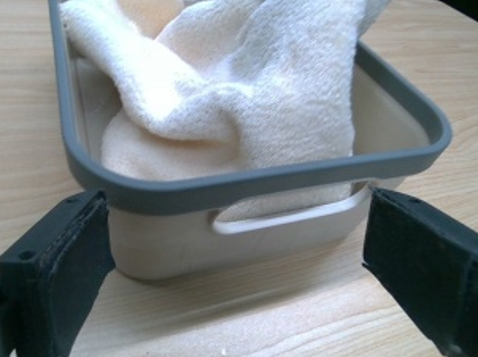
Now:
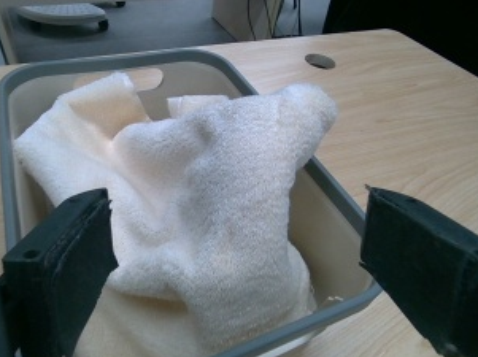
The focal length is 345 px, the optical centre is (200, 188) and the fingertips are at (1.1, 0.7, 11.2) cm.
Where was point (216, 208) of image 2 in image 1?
[279, 35]
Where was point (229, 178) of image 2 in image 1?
[296, 4]
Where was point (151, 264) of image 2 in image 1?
[203, 95]
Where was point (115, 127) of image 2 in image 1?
[155, 31]
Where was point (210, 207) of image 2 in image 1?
[272, 37]
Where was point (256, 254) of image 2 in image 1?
[321, 76]
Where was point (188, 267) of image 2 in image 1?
[246, 88]
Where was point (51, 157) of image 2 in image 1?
[97, 16]
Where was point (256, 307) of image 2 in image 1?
[313, 139]
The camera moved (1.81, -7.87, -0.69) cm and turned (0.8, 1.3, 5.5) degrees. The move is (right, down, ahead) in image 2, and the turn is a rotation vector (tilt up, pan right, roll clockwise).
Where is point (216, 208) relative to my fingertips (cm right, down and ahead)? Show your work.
In image 1: (279, 35)
Lens distortion: small
Without the rotation = (279, 35) rotated by (-0.8, -1.3, -5.5) degrees = (256, 35)
Parallax in y = 35 - 208 = -173 px
Pixels from centre = 35 - 188 = -153 px
Depth = (focal length * move down - pixels from centre * move ahead) / parallax = (345 * (-7.87) - (-153) * (-0.69)) / (-173) = (-2715.15 - 105.57) / (-173) = -2820.72 / (-173) = 16.3 cm
Right of the camera = (x - centre x) * depth / focal length = (216 - 200) * 16.3 / 345 = 0.8 cm
Down from the camera = (y - centre y) * depth / focal length = (208 - 188) * 16.3 / 345 = 0.9 cm
From the fingertips = (right, down, depth) - fingertips = (0.8, 0.9, 16.3) - (1.1, 0.7, 11.2) = (-0.3, 0.2, 5.1) cm
If I closed now, would that point be between the fingertips? no
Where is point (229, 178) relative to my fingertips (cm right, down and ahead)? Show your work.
In image 1: (296, 4)
Lens distortion: small
Without the rotation = (296, 4) rotated by (-0.8, -1.3, -5.5) degrees = (269, 3)
Parallax in y = 3 - 178 = -175 px
Pixels from centre = 3 - 188 = -185 px
Depth = (focal length * move down - pixels from centre * move ahead) / parallax = (345 * (-7.87) - (-185) * (-0.69)) / (-175) = (-2715.15 - 127.65) / (-175) = -2842.8 / (-175) = 16.2 cm
Right of the camera = (x - centre x) * depth / focal length = (229 - 200) * 16.2 / 345 = 1.4 cm
Down from the camera = (y - centre y) * depth / focal length = (178 - 188) * 16.2 / 345 = -0.5 cm
From the fingertips = (right, down, depth) - fingertips = (1.4, -0.5, 16.2) - (1.1, 0.7, 11.2) = (0.3, -1.2, 5.0) cm
If I closed now, would that point be between the fingertips? no
